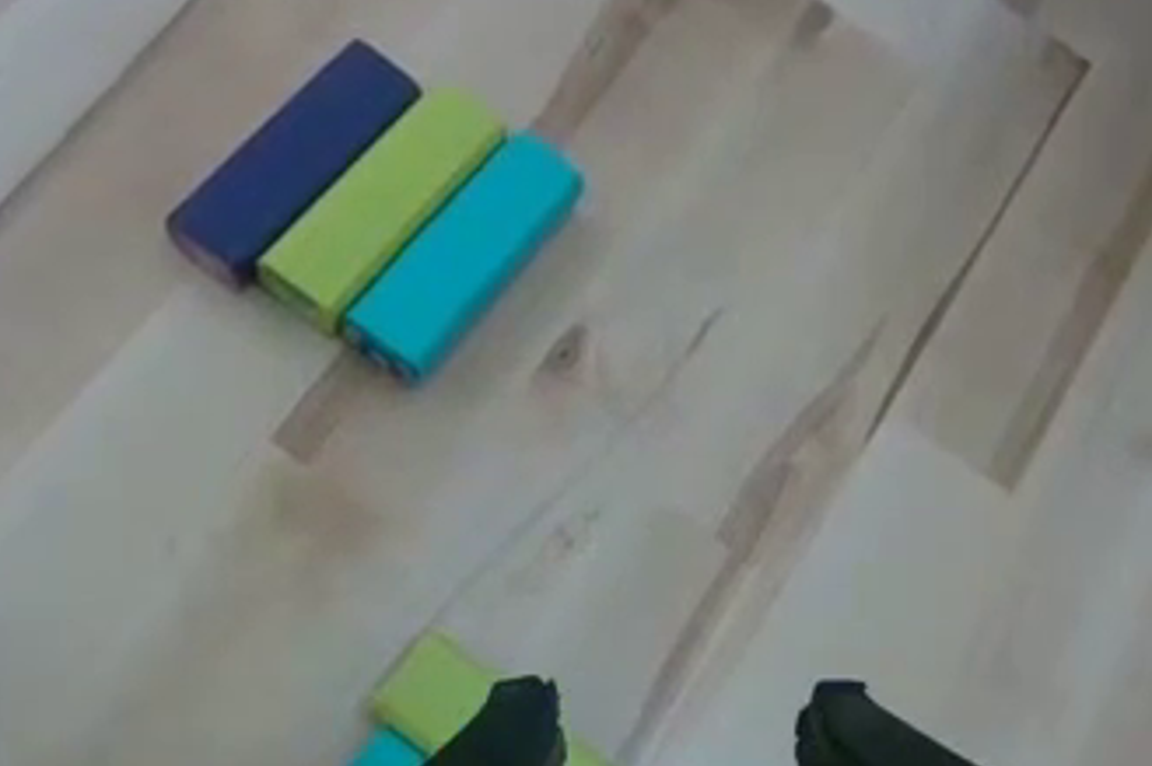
Question: The gripper is over the cyan block at 505,211 and must go to the purple block at 316,134. Which way across the image should it move, right or left?
Answer: left

Question: Suppose the cyan block at 505,211 stays put and the purple block at 316,134 is blown toward it. Would the purple block at 316,134 drift to the right in the photo?
Answer: yes

